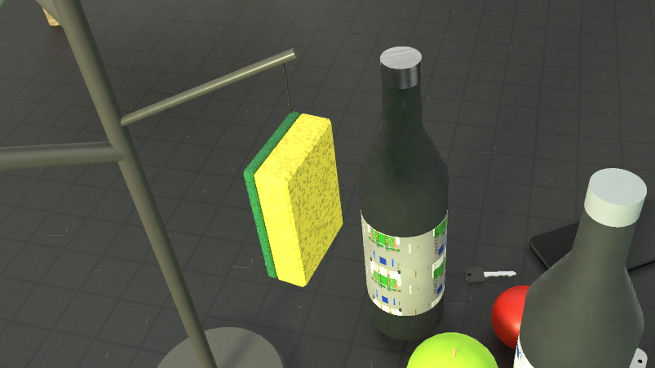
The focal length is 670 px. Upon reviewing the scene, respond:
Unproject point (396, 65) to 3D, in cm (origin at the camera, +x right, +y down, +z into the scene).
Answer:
(4.9, -8.4, 47.2)

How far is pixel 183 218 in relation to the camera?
0.81 m

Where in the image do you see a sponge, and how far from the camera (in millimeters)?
(295, 197), 361 millimeters

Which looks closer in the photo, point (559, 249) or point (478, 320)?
point (478, 320)

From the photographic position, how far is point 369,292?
0.65 metres

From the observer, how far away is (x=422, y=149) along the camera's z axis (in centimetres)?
51.9

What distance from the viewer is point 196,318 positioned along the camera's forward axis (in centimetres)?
54.9

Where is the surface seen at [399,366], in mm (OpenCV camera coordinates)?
(69, 174, 636)

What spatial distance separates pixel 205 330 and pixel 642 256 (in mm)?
458

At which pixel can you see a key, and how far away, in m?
[481, 275], 0.702 m

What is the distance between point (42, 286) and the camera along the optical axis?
29.61 inches

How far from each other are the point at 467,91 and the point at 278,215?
0.64m

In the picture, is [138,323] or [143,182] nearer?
[143,182]

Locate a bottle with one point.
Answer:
[404, 208]

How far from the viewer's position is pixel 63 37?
116.7cm

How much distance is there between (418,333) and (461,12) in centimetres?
64.5

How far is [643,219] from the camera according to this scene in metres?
0.73

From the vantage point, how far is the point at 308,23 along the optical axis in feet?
3.70

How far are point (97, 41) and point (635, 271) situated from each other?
91.3 cm

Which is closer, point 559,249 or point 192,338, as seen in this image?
point 192,338
